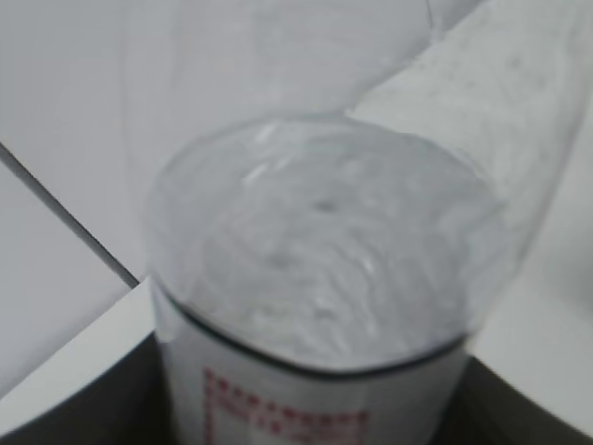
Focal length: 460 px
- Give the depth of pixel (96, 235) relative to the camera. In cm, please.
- 35.2 centimetres
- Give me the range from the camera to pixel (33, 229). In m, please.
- 0.327 metres
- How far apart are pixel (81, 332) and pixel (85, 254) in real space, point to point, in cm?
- 6.9 centimetres
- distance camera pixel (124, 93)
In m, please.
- 0.328 metres
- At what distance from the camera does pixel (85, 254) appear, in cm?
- 35.4 centimetres
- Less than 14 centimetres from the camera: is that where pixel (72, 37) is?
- no
